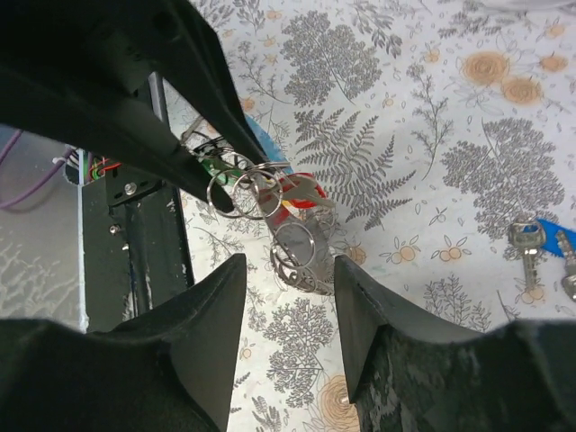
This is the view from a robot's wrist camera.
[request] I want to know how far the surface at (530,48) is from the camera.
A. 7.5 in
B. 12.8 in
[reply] B
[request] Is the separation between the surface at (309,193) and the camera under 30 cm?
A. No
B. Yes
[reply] B
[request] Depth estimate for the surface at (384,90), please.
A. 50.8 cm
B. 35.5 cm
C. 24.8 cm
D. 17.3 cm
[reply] B
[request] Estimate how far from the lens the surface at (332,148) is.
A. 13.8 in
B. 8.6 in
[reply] A
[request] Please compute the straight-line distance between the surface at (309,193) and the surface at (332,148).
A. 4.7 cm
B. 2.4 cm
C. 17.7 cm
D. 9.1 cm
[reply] C
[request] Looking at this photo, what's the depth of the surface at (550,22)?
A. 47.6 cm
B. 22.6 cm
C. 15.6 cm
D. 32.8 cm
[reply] D
